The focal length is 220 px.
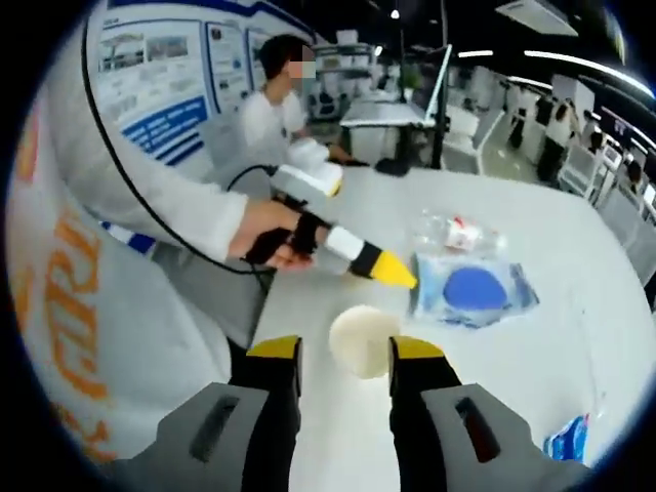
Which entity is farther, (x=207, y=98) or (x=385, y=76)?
(x=385, y=76)

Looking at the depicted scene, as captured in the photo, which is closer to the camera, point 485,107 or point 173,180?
point 173,180

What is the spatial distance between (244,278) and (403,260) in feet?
0.840

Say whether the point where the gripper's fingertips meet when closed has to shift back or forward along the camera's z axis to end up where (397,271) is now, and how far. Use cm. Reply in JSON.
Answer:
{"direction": "forward", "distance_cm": 6.9}

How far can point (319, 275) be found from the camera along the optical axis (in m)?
0.339

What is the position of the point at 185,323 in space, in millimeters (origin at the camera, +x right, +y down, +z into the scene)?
(-124, 67, 131)

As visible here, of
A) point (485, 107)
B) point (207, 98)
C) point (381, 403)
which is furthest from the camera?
point (485, 107)

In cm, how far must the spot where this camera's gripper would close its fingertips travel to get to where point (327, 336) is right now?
15.5

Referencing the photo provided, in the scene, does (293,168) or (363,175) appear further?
(363,175)

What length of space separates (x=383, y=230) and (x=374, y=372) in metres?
0.284

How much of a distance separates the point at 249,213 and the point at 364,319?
148mm

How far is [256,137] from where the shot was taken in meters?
0.723

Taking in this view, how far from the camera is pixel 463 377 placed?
0.643 feet

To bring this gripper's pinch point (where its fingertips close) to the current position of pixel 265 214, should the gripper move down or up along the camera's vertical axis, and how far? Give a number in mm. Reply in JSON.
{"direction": "up", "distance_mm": 78}

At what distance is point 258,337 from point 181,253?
15.0 cm

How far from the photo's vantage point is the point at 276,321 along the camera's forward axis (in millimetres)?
280

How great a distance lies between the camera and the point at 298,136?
3.510ft

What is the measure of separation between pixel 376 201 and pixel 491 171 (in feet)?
8.954

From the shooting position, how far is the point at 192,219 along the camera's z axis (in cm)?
16.1

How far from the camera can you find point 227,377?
15.3 centimetres

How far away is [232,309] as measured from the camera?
258 millimetres

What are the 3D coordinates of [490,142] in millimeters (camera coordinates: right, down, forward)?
(2784, -1785, 3044)

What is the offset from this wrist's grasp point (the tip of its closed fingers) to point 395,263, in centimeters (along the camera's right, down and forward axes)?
(3.9, -3.2, 6.9)

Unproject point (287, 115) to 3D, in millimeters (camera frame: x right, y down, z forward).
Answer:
(-249, -580, 881)

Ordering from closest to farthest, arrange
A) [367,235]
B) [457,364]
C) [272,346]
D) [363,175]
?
[272,346] < [457,364] < [367,235] < [363,175]

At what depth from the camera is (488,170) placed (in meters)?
2.271

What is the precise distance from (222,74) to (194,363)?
229.2 cm
